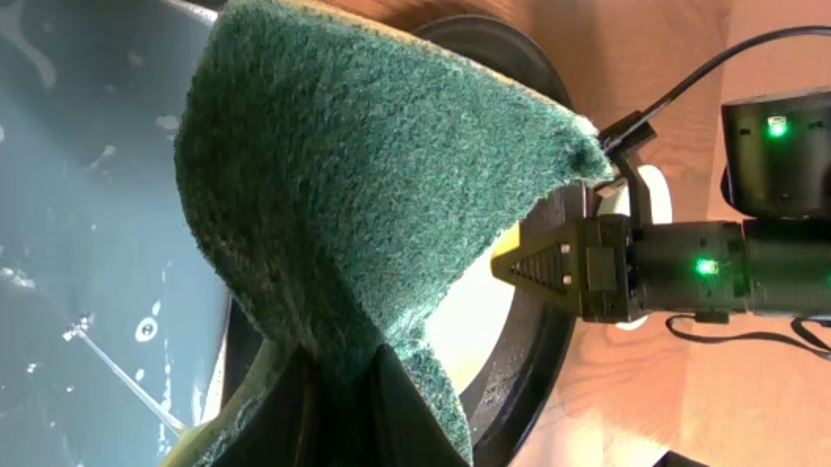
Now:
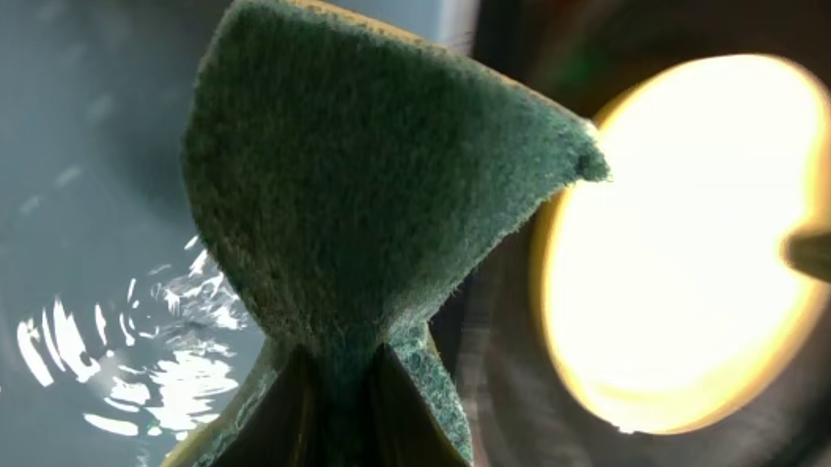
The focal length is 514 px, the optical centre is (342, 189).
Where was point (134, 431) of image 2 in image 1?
out of view
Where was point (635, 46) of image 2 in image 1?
hidden
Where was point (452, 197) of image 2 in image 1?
moved
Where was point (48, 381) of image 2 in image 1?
out of view
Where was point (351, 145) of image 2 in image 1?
moved
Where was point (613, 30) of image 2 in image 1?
hidden
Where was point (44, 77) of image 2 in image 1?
out of view
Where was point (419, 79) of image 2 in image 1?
moved
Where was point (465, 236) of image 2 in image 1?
on the gripper
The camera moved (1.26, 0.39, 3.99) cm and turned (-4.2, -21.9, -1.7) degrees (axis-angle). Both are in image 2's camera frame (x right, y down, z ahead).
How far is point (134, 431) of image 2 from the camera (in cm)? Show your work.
Match in image 1: out of view, so can't triangulate
Depth ≈ 18.6 cm
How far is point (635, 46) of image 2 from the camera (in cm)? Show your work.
Match in image 1: hidden, so can't triangulate
Depth ≈ 23.7 cm
